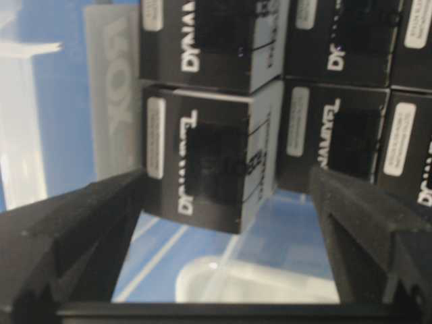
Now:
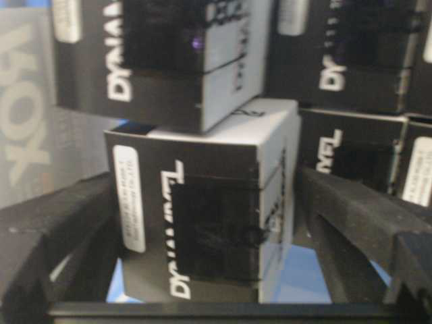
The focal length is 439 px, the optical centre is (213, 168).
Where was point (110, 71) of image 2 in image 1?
[184, 51]
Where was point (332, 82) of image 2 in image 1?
[336, 64]
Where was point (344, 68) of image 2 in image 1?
[344, 53]
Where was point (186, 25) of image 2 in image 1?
[242, 17]
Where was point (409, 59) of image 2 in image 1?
[393, 45]
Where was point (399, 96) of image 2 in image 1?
[386, 74]
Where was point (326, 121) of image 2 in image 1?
[329, 92]
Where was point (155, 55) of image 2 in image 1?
[218, 37]
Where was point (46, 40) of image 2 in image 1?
[134, 29]
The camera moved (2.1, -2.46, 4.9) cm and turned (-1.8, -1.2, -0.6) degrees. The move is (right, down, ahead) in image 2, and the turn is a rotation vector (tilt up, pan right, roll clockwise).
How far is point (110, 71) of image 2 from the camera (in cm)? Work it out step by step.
In image 1: (184, 51)
Lens distortion: small
With the camera's turn undone = (184, 51) rotated by (1.8, 1.2, 0.6) degrees = (194, 36)
Shift in x = 194 - 110 = 84 px
Pixels from centre = 194 - 213 = -19 px
Depth = (focal length * move right - pixels from centre * move ahead) / shift = (439 * 2.1 - (-19) * 4.9) / 84 = (921.9 - (-93.1)) / 84 = 1015 / 84 = 12.1 cm
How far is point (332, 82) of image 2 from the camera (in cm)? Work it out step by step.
In image 1: (336, 64)
Lens distortion: small
With the camera's turn undone = (336, 64) rotated by (1.8, 1.2, 0.6) degrees = (348, 50)
Shift in y = 50 - 82 = -32 px
Pixels from centre = 50 - 168 = -118 px
Depth = (focal length * move down - pixels from centre * move ahead) / shift = (439 * (-2.46) - (-118) * 4.9) / (-32) = (-1079.94 - (-578.2)) / (-32) = -501.74 / (-32) = 15.7 cm
